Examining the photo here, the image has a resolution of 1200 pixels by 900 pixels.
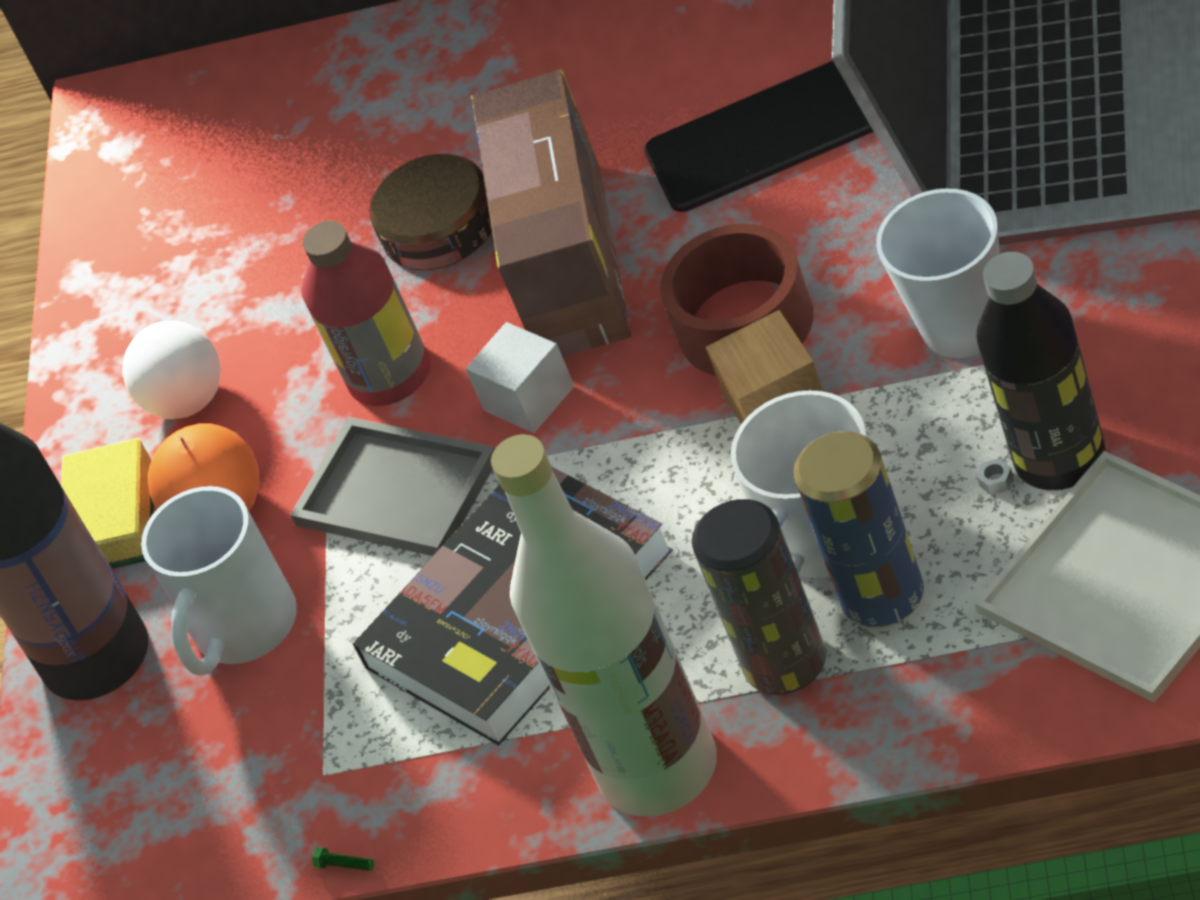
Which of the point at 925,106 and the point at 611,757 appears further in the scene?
the point at 925,106

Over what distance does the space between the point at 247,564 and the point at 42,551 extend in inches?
5.11

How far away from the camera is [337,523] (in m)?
2.446

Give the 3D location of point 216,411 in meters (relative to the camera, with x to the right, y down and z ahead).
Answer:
(-0.263, -0.026, 2.559)

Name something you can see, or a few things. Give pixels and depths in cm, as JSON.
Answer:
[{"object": "cube", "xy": [762, 365], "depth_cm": 237.7}]

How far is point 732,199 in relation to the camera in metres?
2.555

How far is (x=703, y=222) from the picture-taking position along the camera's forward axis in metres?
2.548

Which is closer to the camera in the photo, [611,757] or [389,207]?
[611,757]

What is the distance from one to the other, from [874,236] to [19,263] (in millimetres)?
1455

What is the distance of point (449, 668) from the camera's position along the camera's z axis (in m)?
2.321

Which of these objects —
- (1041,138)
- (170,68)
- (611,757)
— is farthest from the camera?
(170,68)

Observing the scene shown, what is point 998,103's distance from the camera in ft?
8.288

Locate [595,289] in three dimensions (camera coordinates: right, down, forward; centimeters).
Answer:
(-0.3, -10.6, 245.9)

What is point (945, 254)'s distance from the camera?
241.5 cm

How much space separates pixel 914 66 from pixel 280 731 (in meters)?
0.607

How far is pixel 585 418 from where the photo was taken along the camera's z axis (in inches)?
96.97

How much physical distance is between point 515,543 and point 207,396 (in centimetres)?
28.5

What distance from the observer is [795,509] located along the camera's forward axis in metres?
2.273
